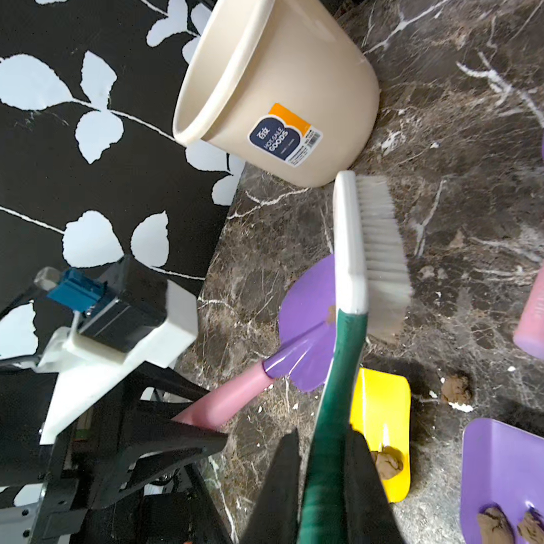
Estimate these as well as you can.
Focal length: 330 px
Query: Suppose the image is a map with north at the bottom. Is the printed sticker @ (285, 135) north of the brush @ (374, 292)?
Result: no
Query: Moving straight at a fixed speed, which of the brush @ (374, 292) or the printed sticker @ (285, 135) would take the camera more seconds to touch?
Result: the printed sticker
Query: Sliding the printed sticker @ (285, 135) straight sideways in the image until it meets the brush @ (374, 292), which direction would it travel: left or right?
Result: right
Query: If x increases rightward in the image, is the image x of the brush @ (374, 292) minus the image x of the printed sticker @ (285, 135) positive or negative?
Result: positive
